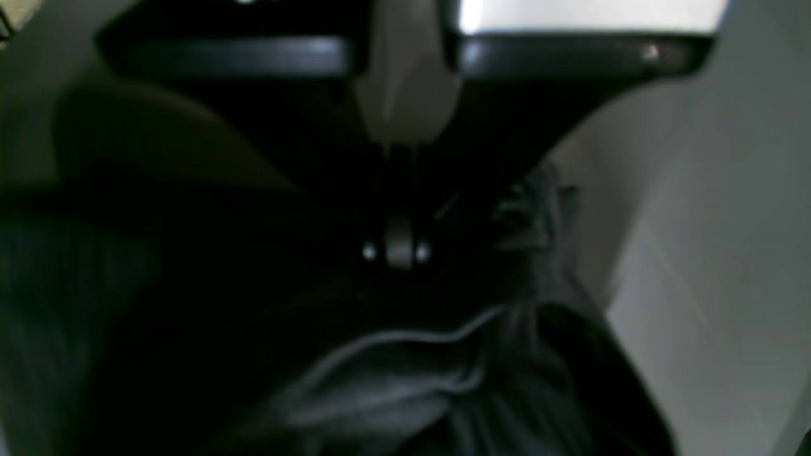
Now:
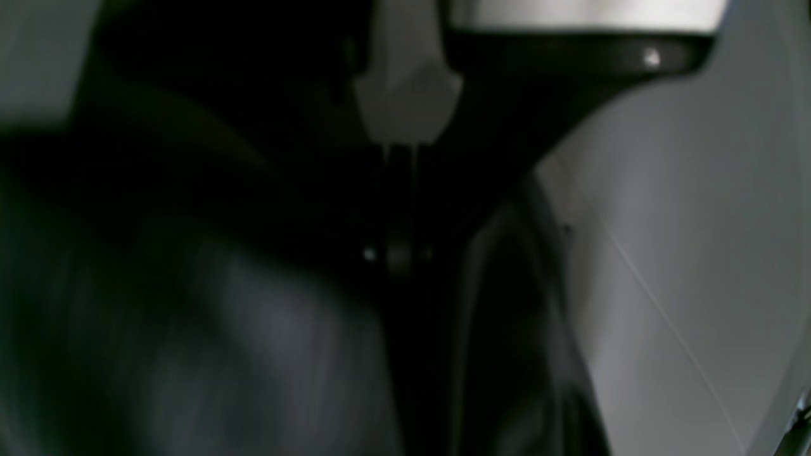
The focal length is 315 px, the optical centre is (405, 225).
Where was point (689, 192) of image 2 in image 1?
[729, 208]
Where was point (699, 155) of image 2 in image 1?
[738, 171]
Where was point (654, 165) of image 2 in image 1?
[697, 183]
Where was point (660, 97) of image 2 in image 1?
[701, 117]
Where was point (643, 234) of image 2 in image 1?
[688, 249]
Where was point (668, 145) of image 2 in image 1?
[709, 163]
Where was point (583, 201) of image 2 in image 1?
[631, 219]
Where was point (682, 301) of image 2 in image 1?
[723, 313]
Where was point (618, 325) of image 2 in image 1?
[664, 339]
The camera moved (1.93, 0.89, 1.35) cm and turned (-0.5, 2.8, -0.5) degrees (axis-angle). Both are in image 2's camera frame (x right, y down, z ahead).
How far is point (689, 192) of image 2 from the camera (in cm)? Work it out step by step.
Same point in image 1: (729, 208)
Lens distortion: too large to triangulate
Depth ≈ 20.9 cm
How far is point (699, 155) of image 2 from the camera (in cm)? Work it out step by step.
Same point in image 1: (738, 171)
Lens distortion: too large to triangulate
Depth ≈ 21.0 cm
